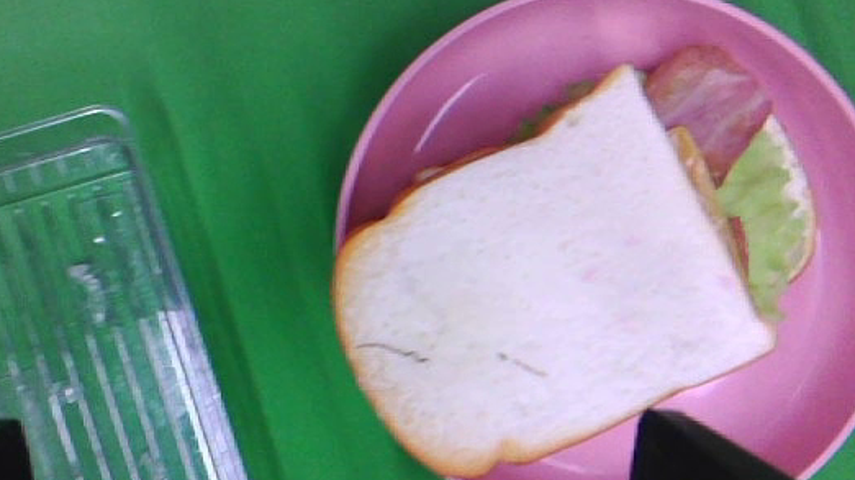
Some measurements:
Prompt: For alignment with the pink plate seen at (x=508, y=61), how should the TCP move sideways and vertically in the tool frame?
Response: Move 7.2 centimetres right and 3.3 centimetres up to align with the pink plate.

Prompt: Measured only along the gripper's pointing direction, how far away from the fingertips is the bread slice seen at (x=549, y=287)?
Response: Around 16.0 centimetres to go.

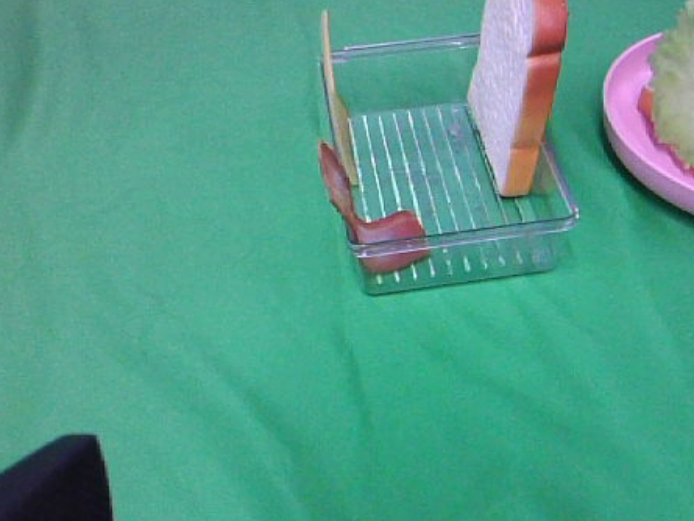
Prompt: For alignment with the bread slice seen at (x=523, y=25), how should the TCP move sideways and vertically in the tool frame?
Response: Move 6.7 centimetres right and 5.2 centimetres up to align with the bread slice seen at (x=523, y=25).

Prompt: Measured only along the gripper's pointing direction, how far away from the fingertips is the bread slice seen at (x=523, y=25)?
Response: Around 36.4 centimetres to go.

